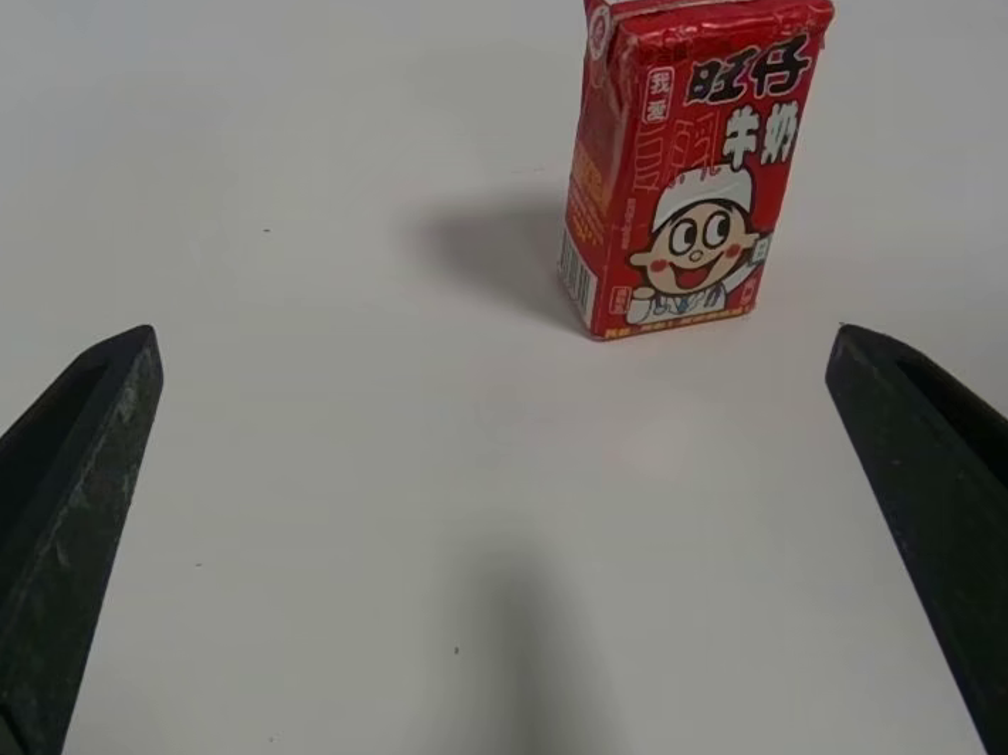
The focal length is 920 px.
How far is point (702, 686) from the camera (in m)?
0.181
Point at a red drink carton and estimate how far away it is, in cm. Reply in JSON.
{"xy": [707, 36], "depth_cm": 19.0}
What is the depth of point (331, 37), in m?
0.376
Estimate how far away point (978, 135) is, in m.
0.307
